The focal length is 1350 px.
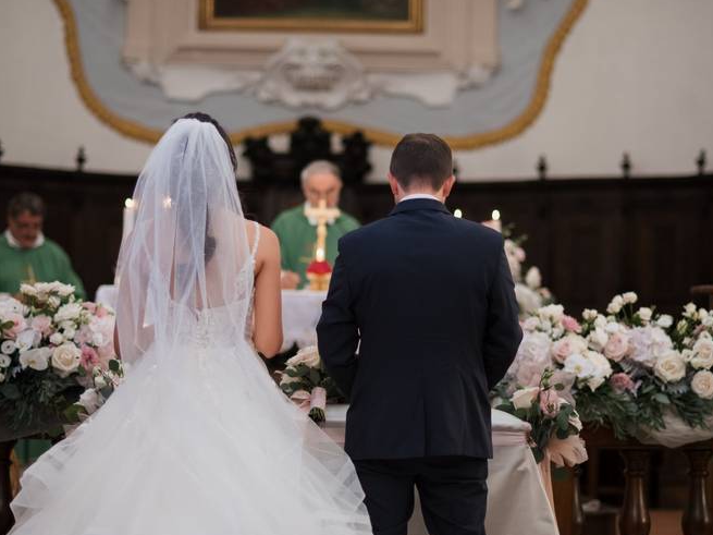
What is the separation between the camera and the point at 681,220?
36.1ft

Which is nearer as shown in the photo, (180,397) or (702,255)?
(180,397)

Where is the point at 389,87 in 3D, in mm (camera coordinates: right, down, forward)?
(283, -1553, 11665)

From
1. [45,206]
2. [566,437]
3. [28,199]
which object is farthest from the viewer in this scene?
[45,206]

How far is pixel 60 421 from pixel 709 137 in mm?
7439

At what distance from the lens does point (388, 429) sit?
13.5 feet

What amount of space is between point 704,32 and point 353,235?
796cm

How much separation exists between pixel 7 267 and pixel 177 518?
5.90 meters

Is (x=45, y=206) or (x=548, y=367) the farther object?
(x=45, y=206)

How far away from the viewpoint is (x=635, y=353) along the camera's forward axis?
542cm

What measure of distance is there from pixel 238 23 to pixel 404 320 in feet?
26.1

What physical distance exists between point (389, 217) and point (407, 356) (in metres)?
0.46

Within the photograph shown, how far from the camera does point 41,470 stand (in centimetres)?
412

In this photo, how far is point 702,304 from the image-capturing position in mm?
10910

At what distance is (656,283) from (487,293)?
7.19 m

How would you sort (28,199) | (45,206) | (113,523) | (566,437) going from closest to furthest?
(113,523), (566,437), (28,199), (45,206)

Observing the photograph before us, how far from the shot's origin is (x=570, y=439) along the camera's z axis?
16.0 ft

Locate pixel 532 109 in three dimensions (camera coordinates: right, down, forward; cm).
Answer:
(152, -136, 1158)

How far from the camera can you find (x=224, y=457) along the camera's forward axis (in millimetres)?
4096

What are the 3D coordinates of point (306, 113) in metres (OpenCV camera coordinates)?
(-0.43, -1.33, 11.67)

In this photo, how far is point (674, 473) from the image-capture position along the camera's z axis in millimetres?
9610

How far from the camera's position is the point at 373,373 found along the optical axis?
418 centimetres

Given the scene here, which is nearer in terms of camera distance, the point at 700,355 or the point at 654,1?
the point at 700,355
